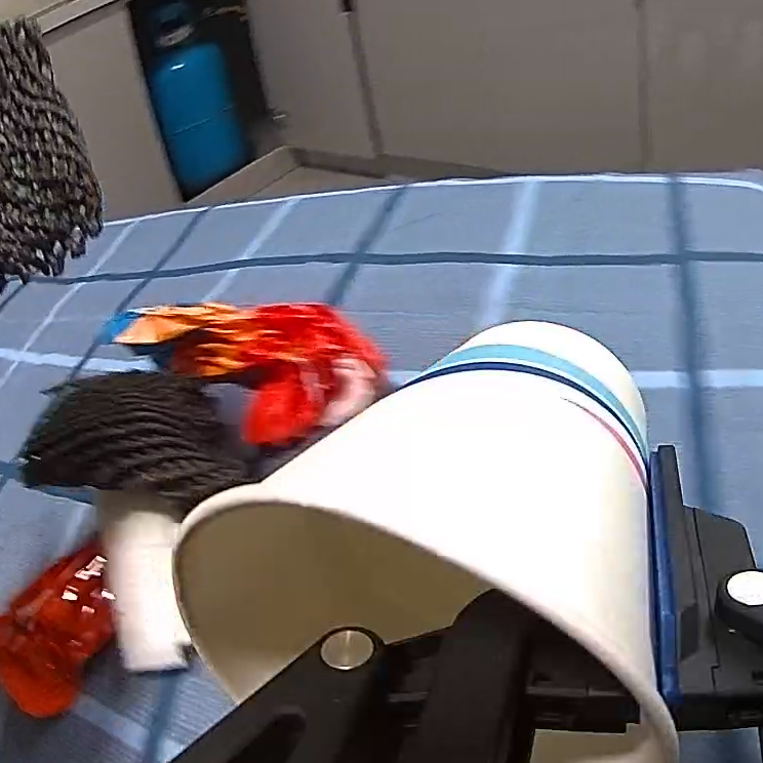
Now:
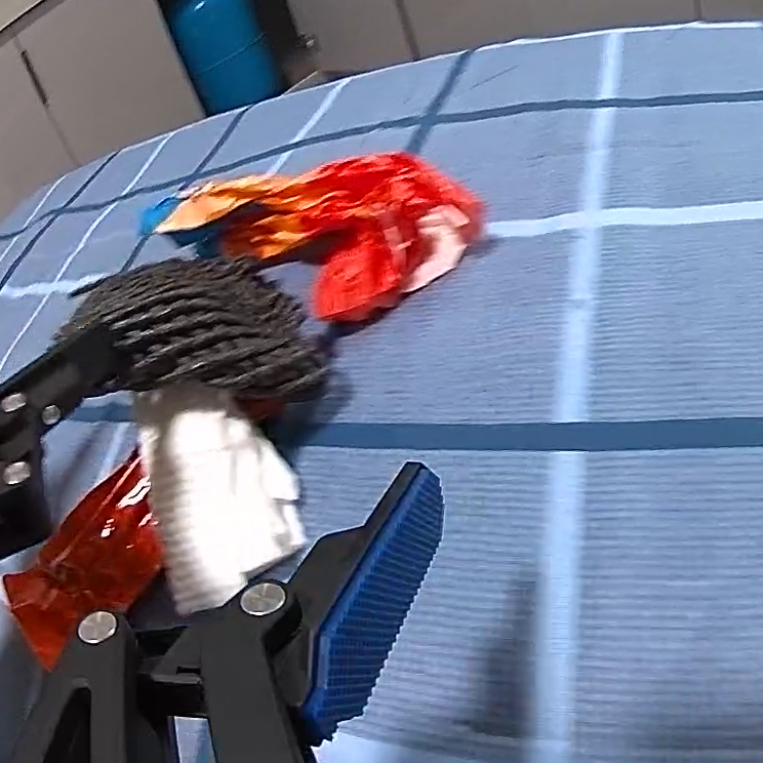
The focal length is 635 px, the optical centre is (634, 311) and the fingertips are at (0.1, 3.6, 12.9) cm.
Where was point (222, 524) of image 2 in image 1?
[162, 607]
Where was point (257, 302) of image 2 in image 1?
[200, 424]
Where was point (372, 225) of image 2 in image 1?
[294, 367]
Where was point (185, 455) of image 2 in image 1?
[135, 547]
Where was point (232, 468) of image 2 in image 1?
[172, 564]
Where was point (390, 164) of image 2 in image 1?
[314, 313]
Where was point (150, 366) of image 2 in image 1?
[110, 475]
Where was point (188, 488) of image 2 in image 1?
[136, 573]
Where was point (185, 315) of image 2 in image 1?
[140, 435]
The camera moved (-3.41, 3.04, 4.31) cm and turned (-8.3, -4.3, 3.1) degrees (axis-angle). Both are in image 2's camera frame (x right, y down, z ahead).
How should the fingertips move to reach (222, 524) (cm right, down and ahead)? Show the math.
Match in image 1: (162, 607)
Lens distortion: too large to triangulate
Depth by eye ≈ 15.8 cm
Right of the camera ≈ -12.8 cm
Down from the camera ≈ 6.6 cm
Offset = (right, down, depth) - fingertips = (-12.8, 6.6, 15.8) - (0.1, 3.6, 12.9) = (-12.9, 3.0, 2.9) cm
Would closing now pinch that exact spot? no
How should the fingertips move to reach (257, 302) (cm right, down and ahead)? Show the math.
Match in image 1: (200, 424)
Lens distortion: too large to triangulate
Depth by eye ≈ 20.3 cm
Right of the camera ≈ -13.8 cm
Down from the camera ≈ -0.3 cm
Offset = (right, down, depth) - fingertips = (-13.8, -0.3, 20.3) - (0.1, 3.6, 12.9) = (-13.9, -3.9, 7.4) cm
Would closing now pinch that exact spot? no
